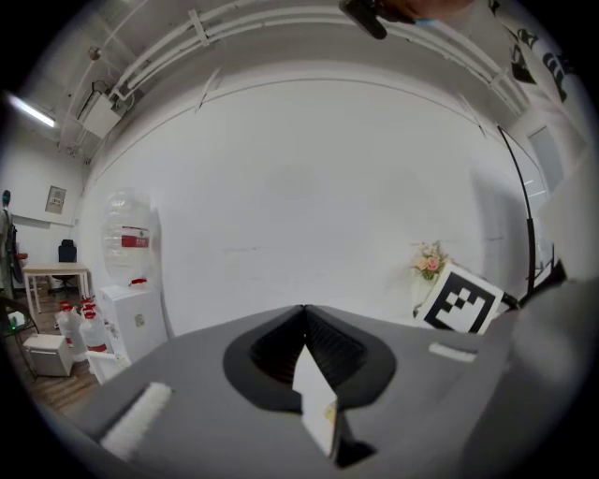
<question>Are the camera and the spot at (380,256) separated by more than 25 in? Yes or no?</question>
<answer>No.</answer>
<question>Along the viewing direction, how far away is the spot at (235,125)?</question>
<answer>0.619 m, roughly.</answer>
